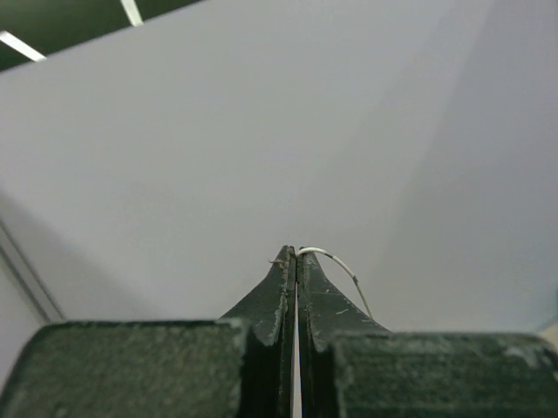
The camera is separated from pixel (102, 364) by 3.2 centimeters.
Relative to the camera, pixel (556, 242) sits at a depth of 87.1 centimeters.
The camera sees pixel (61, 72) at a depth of 63.7 centimeters.
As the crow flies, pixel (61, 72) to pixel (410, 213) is 69.8 centimeters.
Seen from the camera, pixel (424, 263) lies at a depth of 81.0 centimeters.
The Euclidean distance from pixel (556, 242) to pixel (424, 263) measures 36.1 centimeters.
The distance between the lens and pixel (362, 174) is 75.5 centimeters.
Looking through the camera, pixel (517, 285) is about 86.6 centimeters away.
